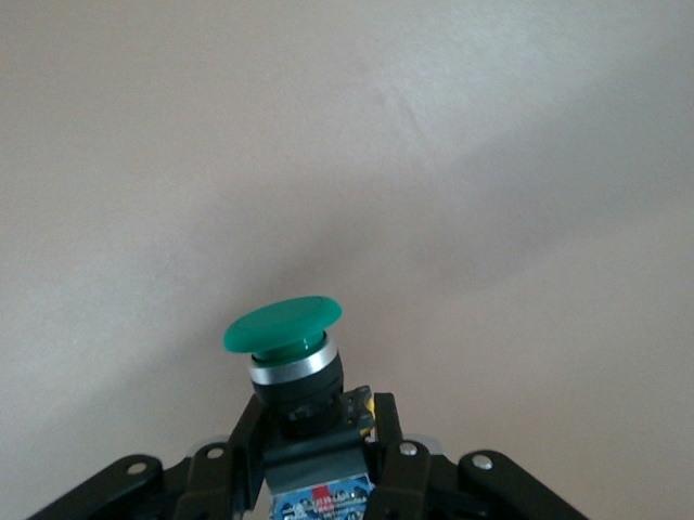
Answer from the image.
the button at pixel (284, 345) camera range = 132 mm
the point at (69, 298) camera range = 286 mm
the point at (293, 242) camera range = 271 mm
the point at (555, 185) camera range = 256 mm
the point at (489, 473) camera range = 102 mm
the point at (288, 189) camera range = 262 mm
